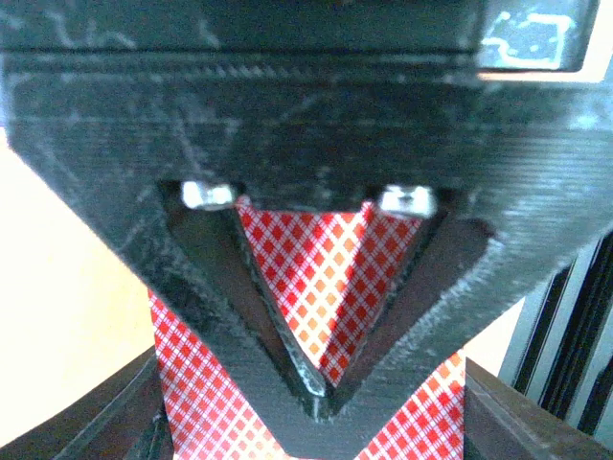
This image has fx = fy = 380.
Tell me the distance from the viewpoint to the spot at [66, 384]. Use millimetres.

Depth: 283 mm.

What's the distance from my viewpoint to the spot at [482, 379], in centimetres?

It's roughly 7.0 cm from the lens.

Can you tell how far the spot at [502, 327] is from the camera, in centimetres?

It's roughly 21.9 cm from the lens.

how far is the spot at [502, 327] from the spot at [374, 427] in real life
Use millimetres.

That's roughly 183 mm.

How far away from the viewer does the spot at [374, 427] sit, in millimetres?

It's about 70 mm away.

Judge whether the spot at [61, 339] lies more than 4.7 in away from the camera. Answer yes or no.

yes

